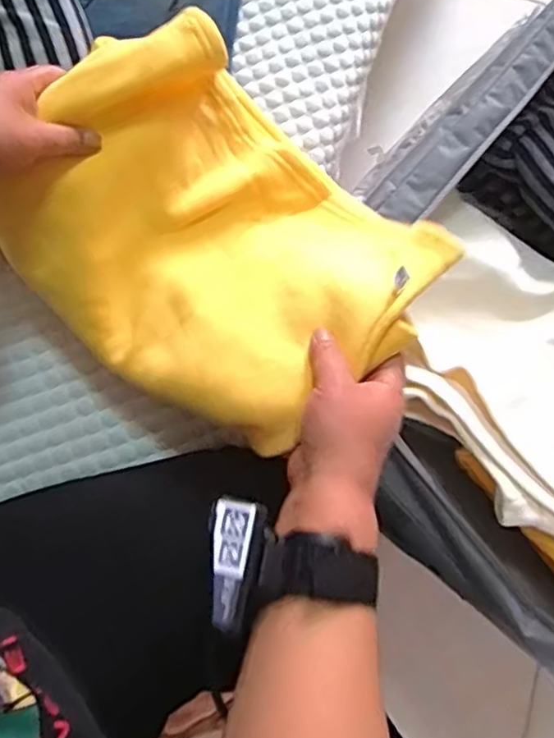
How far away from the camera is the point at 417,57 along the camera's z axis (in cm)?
108.3

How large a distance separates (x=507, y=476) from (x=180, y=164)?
1.249ft

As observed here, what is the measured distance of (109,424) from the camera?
57.7 cm

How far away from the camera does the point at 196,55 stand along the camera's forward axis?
449 mm

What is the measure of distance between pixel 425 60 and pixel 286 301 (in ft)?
2.695

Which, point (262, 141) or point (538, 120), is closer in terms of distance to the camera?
point (262, 141)

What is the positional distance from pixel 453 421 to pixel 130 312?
294mm

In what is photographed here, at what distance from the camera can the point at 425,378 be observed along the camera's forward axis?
0.577 metres

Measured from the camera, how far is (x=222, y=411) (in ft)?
1.557

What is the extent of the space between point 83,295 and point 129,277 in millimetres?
39

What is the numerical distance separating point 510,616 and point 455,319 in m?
0.258

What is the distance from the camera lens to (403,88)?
3.670 feet

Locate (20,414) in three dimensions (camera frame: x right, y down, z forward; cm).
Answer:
(-23.1, 3.7, 57.6)

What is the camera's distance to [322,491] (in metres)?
0.405

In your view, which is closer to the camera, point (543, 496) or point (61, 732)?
point (61, 732)

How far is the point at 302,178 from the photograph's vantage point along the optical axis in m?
0.541

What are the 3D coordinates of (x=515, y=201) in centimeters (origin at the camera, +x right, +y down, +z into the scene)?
(25.8, -18.4, 67.7)

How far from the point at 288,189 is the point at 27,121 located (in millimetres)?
227

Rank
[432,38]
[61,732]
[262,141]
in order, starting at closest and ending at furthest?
[61,732], [262,141], [432,38]

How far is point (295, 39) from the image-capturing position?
58.8 cm

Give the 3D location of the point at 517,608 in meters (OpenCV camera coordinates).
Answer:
(0.201, 0.194, 0.594)

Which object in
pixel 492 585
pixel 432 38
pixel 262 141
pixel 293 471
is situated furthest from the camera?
pixel 432 38

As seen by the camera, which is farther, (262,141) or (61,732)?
(262,141)
